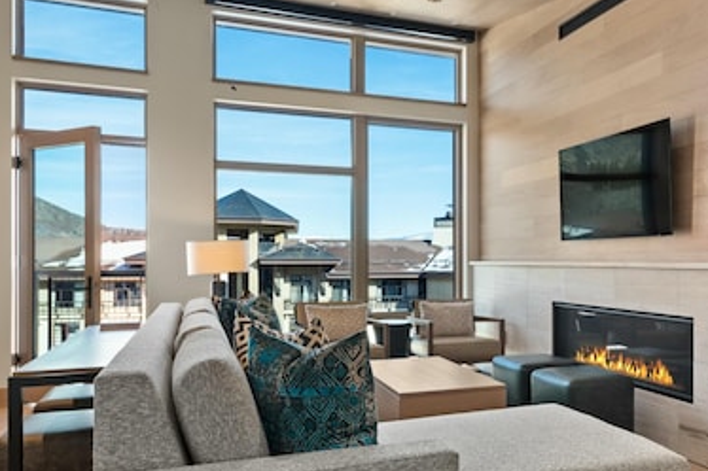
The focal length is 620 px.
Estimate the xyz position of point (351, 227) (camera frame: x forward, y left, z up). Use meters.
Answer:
(6.16, 0.00, 0.07)

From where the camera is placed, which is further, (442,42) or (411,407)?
(442,42)

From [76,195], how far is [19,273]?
746 mm

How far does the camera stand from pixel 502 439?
222 centimetres

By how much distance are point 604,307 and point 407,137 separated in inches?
117

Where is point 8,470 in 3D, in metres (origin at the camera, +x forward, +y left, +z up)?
(2.43, 1.22, -0.85)

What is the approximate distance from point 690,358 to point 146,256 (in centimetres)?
431

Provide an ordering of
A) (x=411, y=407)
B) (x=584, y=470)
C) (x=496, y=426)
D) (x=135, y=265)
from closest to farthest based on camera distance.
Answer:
1. (x=584, y=470)
2. (x=496, y=426)
3. (x=411, y=407)
4. (x=135, y=265)

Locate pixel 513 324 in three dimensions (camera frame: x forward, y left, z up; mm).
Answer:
(5334, -1423, -790)

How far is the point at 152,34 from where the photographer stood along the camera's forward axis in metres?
5.59

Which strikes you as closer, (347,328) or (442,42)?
(347,328)

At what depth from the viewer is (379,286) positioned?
20.4 ft

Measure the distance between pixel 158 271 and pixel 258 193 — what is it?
1110mm

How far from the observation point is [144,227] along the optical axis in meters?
5.63

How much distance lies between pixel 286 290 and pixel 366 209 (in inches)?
42.8

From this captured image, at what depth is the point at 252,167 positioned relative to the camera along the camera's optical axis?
594cm

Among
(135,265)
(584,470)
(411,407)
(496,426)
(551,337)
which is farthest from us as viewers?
(135,265)

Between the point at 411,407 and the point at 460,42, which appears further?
the point at 460,42

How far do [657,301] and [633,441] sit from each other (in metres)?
1.73

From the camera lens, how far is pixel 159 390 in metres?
1.78

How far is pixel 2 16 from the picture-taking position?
5.31 m

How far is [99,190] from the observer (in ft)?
17.8

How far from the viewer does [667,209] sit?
359 centimetres
